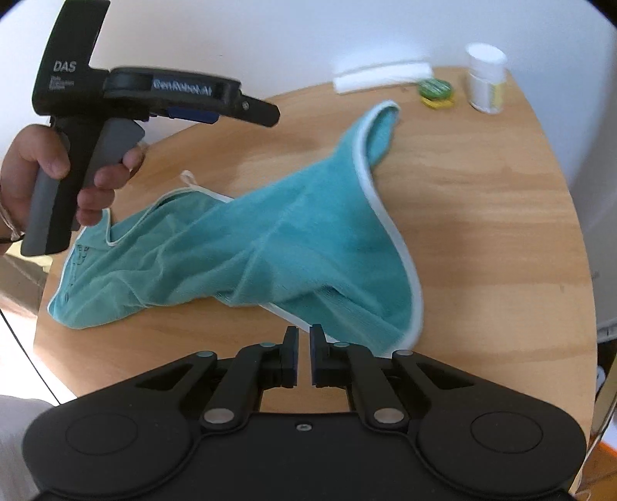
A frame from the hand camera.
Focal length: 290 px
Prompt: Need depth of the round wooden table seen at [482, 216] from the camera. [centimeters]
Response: 22.2 centimeters.

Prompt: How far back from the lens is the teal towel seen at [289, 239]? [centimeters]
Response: 25.9 centimeters.

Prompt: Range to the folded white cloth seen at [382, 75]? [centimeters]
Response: 30.3 centimeters.

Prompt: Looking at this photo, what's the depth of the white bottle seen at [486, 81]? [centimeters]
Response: 20.0 centimeters.

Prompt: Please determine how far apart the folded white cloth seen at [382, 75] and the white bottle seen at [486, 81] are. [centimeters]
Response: 14.4 centimeters.

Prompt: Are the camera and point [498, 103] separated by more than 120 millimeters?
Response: Yes.

